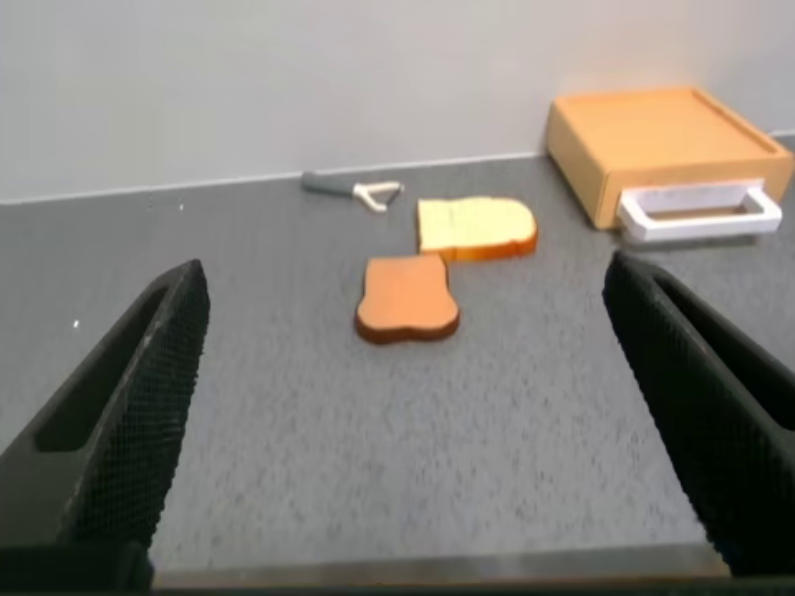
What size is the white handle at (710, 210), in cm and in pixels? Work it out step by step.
Real size ~ 15.4 cm
Endpoints: (622, 216), (777, 206)
Size in pixels = sqrt((777 - 622)**2 + (216 - 206)**2) = 155 px
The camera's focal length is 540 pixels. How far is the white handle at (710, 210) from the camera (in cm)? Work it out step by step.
Distance = focal length * real size / size in pixels = 540 * 15.4 / 155 = 53.7 cm
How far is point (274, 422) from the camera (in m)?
0.444
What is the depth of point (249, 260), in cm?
63.1
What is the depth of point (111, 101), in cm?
72.1
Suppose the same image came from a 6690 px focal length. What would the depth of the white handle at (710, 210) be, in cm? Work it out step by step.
Distance = focal length * real size / size in pixels = 6690 * 15.4 / 155 = 664.7 cm
